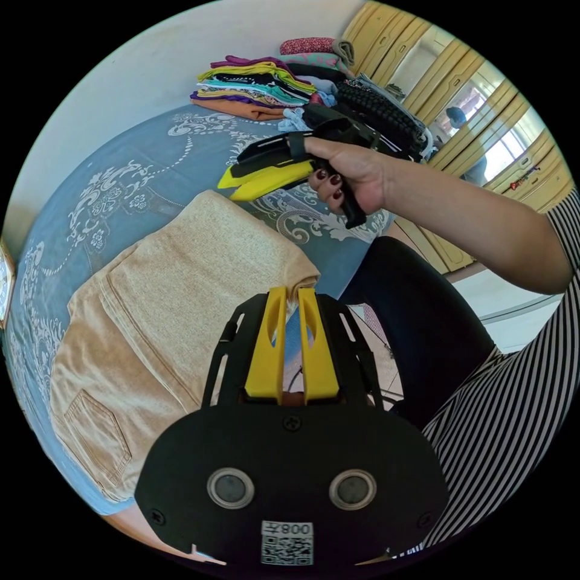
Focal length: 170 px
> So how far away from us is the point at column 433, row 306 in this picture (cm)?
Approx. 30.0 centimeters.
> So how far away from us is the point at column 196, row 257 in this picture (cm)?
Approx. 29.0 centimeters.
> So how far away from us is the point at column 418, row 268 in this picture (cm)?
Approx. 33.9 centimeters.
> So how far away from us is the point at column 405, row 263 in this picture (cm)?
Approx. 36.0 centimeters.
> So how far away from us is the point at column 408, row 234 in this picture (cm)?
Approx. 169.9 centimeters.
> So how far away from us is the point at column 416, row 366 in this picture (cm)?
Approx. 32.1 centimeters.
